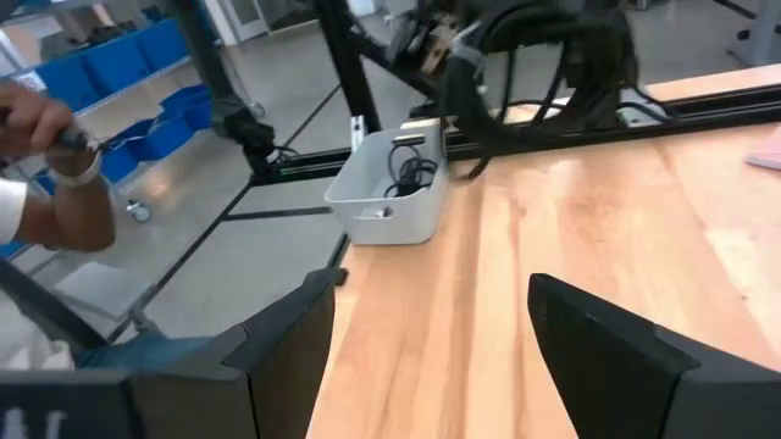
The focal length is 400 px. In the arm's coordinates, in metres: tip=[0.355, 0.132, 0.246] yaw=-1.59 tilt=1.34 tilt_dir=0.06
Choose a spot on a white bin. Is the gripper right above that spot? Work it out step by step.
White bin: pixel (381, 220)
Going straight down, the gripper lands: below the picture
Error right in the picture ≈ -0.087 m
Error up in the picture ≈ 0.336 m
Picture right, in the arm's axes = (cos(yaw), sin(yaw)) = (cos(-1.59), sin(-1.59)) = (-0.019, -1.000)
Picture up, in the arm's axes = (-sin(yaw), cos(yaw)) = (1.000, -0.019)
Move = error right × picture right + error up × picture up = -0.087 × (-0.019, -1.000) + 0.336 × (1.000, -0.019) = (0.338, 0.081) m
Goal = tip + move = (0.355, 0.132) + (0.338, 0.081) = (0.693, 0.213) m
Distance to move = √(0.338² + 0.081²) = 0.348 m
Lined up (within 0.02 m)? 0.348 ≥ 0.02, so no
